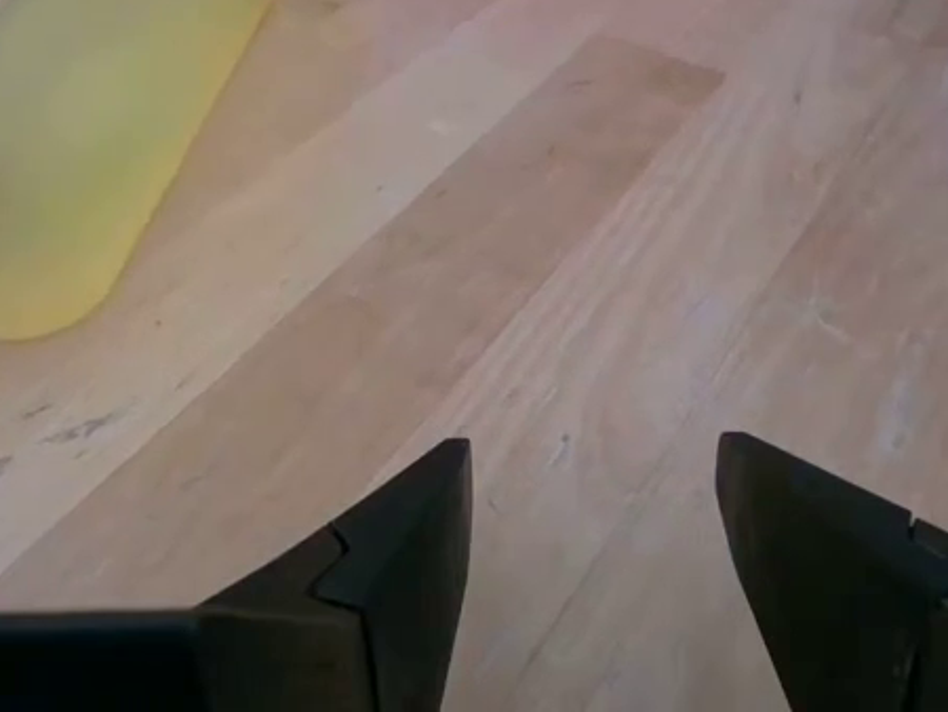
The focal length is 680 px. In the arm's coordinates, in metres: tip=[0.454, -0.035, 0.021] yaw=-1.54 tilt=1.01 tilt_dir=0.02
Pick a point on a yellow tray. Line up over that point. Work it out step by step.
Yellow tray: at (17, 152)
Spot straight below the gripper: (577, 528)
Gap right in the picture: about -0.117 m
Gap up in the picture: about 0.067 m
Picture right, in the arm's axes = (cos(yaw), sin(yaw)) = (cos(-1.54), sin(-1.54)) = (0.031, -1.000)
Picture up, in the arm's axes = (-sin(yaw), cos(yaw)) = (1.000, 0.031)
Move = gap right * picture right + gap up * picture up = -0.117 * (0.031, -1.000) + 0.067 * (1.000, 0.031) = (0.063, 0.119) m
Target = tip + move = (0.454, -0.035) + (0.063, 0.119) = (0.517, 0.084) m
Length of the move = sqrt(0.063^2 + 0.119^2) = 0.135 m
Lined up to begin with (within 0.02 m)? 0.135 >= 0.02, so no
